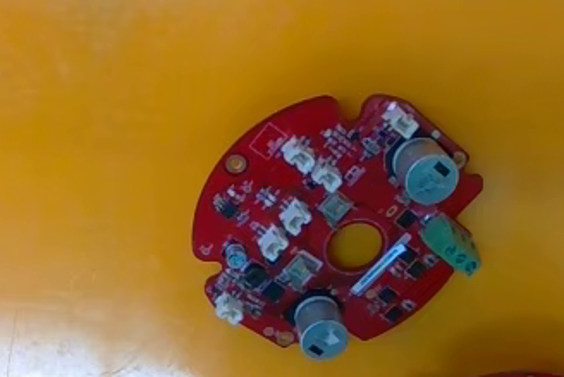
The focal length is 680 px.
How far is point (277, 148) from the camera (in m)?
0.200
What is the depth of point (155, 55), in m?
0.203
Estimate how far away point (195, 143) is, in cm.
21.4
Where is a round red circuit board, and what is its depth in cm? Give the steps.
Pixel: (300, 176)
Opposite edges: (245, 323), (423, 115)
Span in pixels = sqrt((423 - 245)^2 + (323 - 115)^2) = 274 px
Physical span: about 9.0 cm
Distance from the camera = focal length * physical span / span in pixels = 680 * 9.0 / 274 = 22.3 cm
